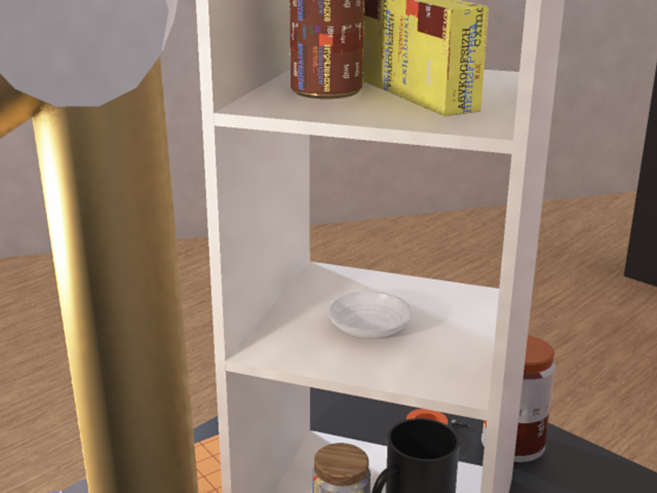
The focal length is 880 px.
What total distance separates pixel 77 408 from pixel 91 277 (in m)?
0.078

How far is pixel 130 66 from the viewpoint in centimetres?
33.2

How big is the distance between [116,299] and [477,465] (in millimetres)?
787

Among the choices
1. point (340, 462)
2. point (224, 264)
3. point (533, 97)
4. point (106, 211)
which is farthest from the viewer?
point (340, 462)

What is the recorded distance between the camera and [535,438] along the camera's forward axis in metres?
1.085

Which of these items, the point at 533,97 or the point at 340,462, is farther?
the point at 340,462

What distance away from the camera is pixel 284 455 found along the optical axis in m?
1.052

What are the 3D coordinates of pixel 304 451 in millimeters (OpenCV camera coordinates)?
(-30, 257, 1101)

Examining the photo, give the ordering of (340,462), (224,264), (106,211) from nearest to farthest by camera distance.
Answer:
(106,211)
(224,264)
(340,462)

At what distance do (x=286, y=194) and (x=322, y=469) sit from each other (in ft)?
0.957

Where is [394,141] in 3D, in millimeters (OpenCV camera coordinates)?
(52, -83, 696)

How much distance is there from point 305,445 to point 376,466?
97 mm

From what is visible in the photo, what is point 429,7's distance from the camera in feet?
2.363

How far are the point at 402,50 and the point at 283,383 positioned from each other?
0.425 meters

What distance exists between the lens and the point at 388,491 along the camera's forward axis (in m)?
0.964

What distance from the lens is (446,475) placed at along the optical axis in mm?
931

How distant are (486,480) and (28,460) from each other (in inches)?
79.28

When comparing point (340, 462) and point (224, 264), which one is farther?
point (340, 462)

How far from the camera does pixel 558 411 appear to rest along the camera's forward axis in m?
2.748

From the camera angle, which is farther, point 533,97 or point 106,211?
point 533,97

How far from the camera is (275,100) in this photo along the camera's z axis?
77.9 cm

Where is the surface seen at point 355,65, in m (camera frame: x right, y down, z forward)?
(0.024, -0.161, 0.779)

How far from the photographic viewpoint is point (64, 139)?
0.355 m
